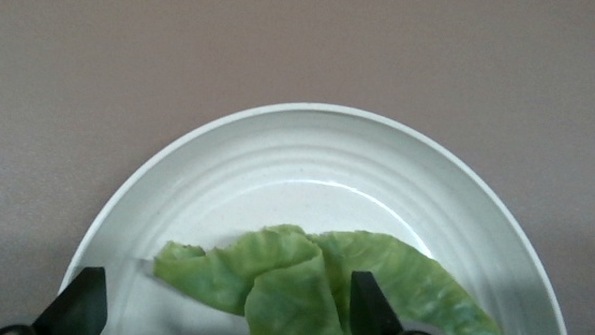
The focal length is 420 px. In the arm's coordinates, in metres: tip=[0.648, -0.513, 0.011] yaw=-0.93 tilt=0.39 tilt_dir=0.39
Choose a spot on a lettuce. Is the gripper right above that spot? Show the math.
Lettuce: at (281, 278)
Going straight down, the gripper lands at: (229, 290)
Gap right in the image ≈ 0.019 m
Gap up in the image ≈ 0.004 m
Image right, in the arm's axes = (cos(yaw), sin(yaw)) = (cos(-0.93), sin(-0.93)) = (0.598, -0.802)
Image up, in the arm's axes = (-sin(yaw), cos(yaw)) = (0.802, 0.598)
Move = gap right · image right + gap up · image up = 0.019 · (0.598, -0.802) + 0.004 · (0.802, 0.598) = (0.015, -0.013) m
New position = tip + move = (0.648, -0.513) + (0.015, -0.013) = (0.663, -0.526) m
Distance to move = √(0.015² + (-0.013)²) = 0.01985 m
Lined up (within 0.02 m)? 0.01985 < 0.02, so yes
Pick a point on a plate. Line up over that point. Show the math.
Plate: at (320, 166)
Going straight down, the gripper lands at: (229, 290)
Gap right in the image ≈ 0.041 m
Gap up in the image ≈ 0.052 m
Image right, in the arm's axes = (cos(yaw), sin(yaw)) = (cos(-0.93), sin(-0.93)) = (0.598, -0.802)
Image up, in the arm's axes = (-sin(yaw), cos(yaw)) = (0.802, 0.598)
Move = gap right · image right + gap up · image up = 0.041 · (0.598, -0.802) + 0.052 · (0.802, 0.598) = (0.066, -0.002) m
New position = tip + move = (0.648, -0.513) + (0.066, -0.002) = (0.714, -0.515) m
Distance to move = √(0.066² + (-0.002)²) = 0.066 m
Already lined up (within 0.02 m)? 0.066 ≥ 0.02, so no
